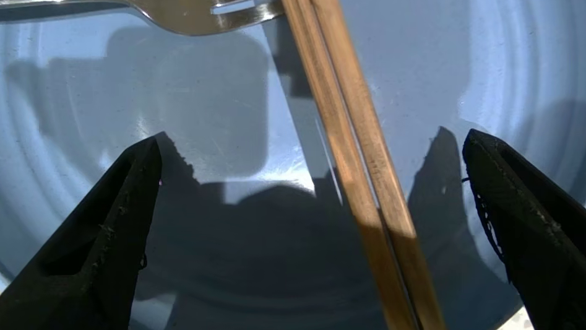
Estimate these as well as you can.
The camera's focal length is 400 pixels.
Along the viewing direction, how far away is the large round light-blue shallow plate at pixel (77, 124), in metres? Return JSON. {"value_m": 0.130}
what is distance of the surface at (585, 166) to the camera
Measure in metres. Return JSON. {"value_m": 0.119}
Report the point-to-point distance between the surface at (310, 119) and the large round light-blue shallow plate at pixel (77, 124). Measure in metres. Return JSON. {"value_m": 0.077}
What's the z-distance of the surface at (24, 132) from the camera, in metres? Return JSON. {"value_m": 0.125}
